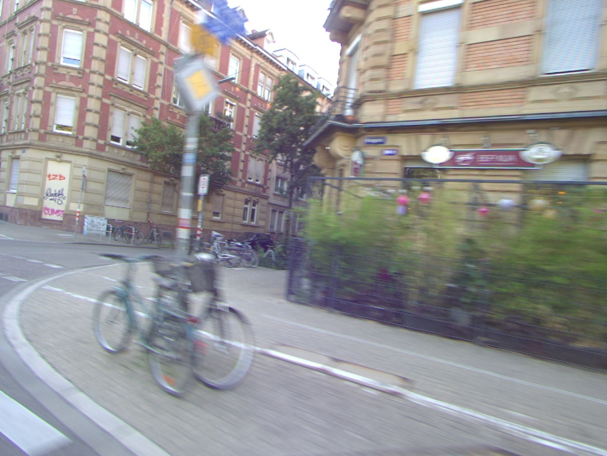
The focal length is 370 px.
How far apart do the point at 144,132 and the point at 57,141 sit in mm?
5353

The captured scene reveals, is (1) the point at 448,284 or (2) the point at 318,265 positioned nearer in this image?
(1) the point at 448,284

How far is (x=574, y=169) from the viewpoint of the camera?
841cm

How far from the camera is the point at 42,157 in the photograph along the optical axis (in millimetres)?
20192

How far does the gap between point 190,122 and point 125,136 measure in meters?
21.3

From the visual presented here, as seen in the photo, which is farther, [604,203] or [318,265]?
[318,265]

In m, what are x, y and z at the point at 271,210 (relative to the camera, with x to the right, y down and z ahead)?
(-2.99, -1.54, 34.98)

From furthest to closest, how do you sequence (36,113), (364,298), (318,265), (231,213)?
1. (231,213)
2. (36,113)
3. (318,265)
4. (364,298)

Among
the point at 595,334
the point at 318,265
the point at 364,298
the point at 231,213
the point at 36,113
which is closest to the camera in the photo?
the point at 595,334

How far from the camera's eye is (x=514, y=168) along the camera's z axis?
8.59 m

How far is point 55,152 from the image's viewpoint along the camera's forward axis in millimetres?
20290

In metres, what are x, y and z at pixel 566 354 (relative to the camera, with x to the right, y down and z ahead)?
(3.70, 1.72, 5.38)

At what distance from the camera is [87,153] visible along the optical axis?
20521 mm

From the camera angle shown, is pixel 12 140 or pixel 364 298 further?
pixel 12 140

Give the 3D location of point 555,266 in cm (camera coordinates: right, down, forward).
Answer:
(366, 54, 558)

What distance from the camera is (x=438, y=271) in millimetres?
6427

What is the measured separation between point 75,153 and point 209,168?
7.35 metres

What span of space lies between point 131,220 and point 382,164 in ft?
60.0

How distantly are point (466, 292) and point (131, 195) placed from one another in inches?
858

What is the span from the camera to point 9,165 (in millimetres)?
21677

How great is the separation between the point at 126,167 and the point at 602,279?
2323 cm

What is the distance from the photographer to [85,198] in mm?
20682

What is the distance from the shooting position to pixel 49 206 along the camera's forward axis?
20417 mm
